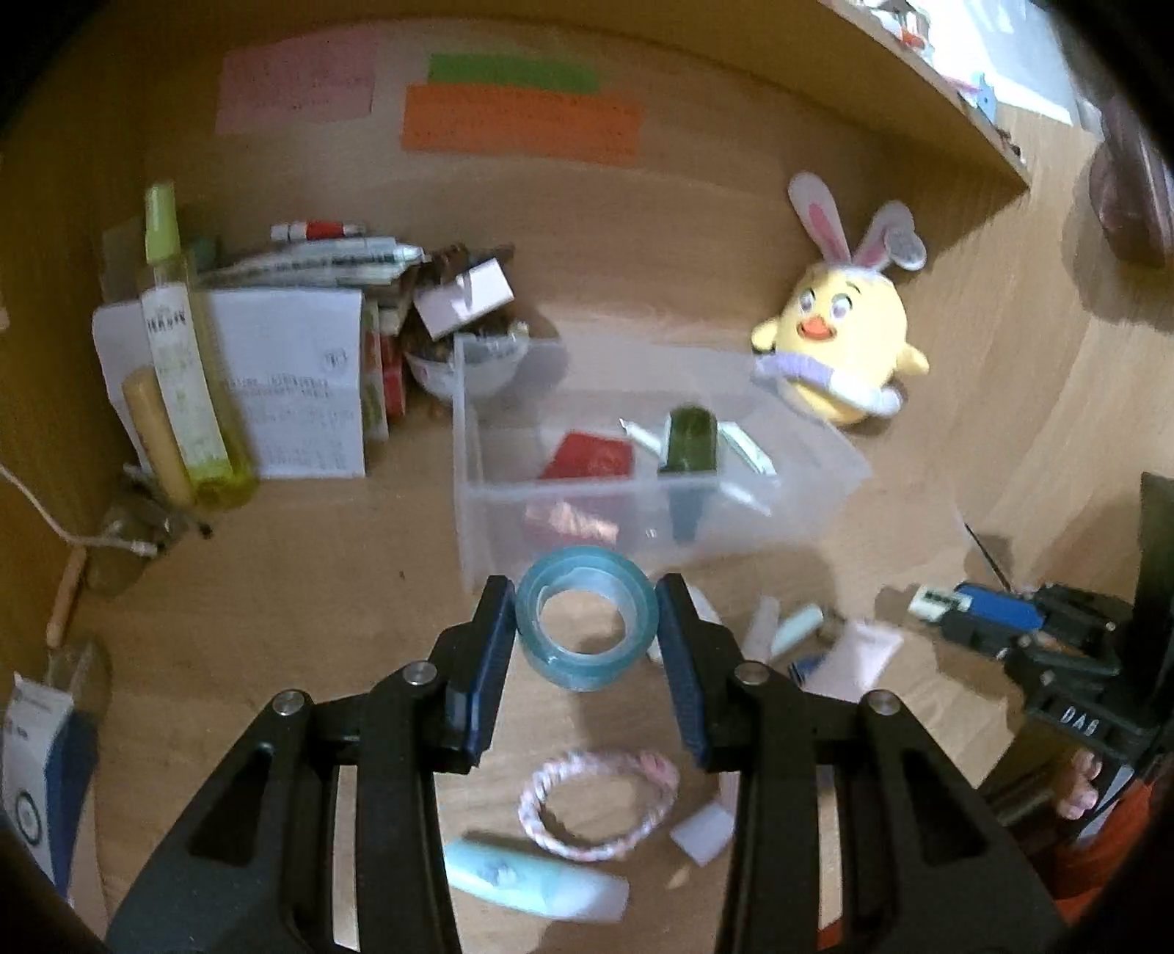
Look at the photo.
Depth of the blue tape roll from the viewer?
Answer:
Roughly 4.9 in.
Does the blue tape roll surpass 0.7 in in width?
Answer:
Yes.
